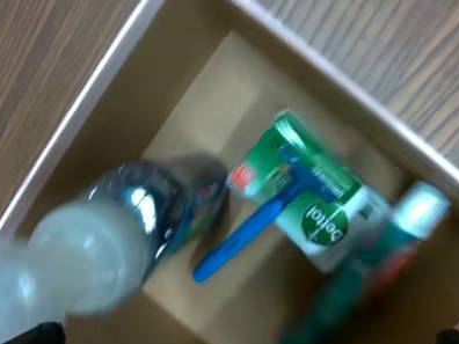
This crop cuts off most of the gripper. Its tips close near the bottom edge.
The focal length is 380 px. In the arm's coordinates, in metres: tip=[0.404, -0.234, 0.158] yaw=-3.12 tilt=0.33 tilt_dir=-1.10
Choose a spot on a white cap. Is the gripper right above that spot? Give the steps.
White cap: at (421, 210)
Where the gripper would land: (283, 230)
Gap right in the image ≈ 0.075 m
Gap up in the image ≈ 0.017 m
Image right, in the arm's axes = (cos(yaw), sin(yaw)) = (cos(-3.12), sin(-3.12)) = (-1.000, -0.022)
Image up, in the arm's axes = (-sin(yaw), cos(yaw)) = (0.022, -1.000)
Move = gap right · image right + gap up · image up = 0.075 · (-1.000, -0.022) + 0.017 · (0.022, -1.000) = (-0.075, -0.019) m
New position = tip + move = (0.404, -0.234) + (-0.075, -0.019) = (0.329, -0.253) m
Distance to move = √((-0.075)² + (-0.019)²) = 0.077 m
Lined up (within 0.02 m)? 0.077 ≥ 0.02, so no
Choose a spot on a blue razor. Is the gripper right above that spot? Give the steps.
Blue razor: at (250, 226)
Where the gripper would land: (283, 230)
Gap right in the image ≈ -0.018 m
Gap up in the image ≈ 0.004 m
Image right, in the arm's axes = (cos(yaw), sin(yaw)) = (cos(-3.12), sin(-3.12)) = (-1.000, -0.022)
Image up, in the arm's axes = (-sin(yaw), cos(yaw)) = (0.022, -1.000)
Move = gap right · image right + gap up · image up = -0.018 · (-1.000, -0.022) + 0.004 · (0.022, -1.000) = (0.018, -0.004) m
New position = tip + move = (0.404, -0.234) + (0.018, -0.004) = (0.422, -0.238) m
Distance to move = √(0.018² + (-0.004)²) = 0.018 m
Lined up (within 0.02 m)? 0.018 < 0.02, so yes
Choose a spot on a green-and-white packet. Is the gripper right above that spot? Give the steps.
Green-and-white packet: at (317, 199)
Where the gripper would land: (283, 230)
Gap right in the image ≈ 0.019 m
Gap up in the image ≈ 0.021 m
Image right, in the arm's axes = (cos(yaw), sin(yaw)) = (cos(-3.12), sin(-3.12)) = (-1.000, -0.022)
Image up, in the arm's axes = (-sin(yaw), cos(yaw)) = (0.022, -1.000)
Move = gap right · image right + gap up · image up = 0.019 · (-1.000, -0.022) + 0.021 · (0.022, -1.000) = (-0.019, -0.021) m
New position = tip + move = (0.404, -0.234) + (-0.019, -0.021) = (0.385, -0.255) m
Distance to move = √((-0.019)² + (-0.021)²) = 0.028 m
Lined up (within 0.02 m)? 0.028 ≥ 0.02, so no
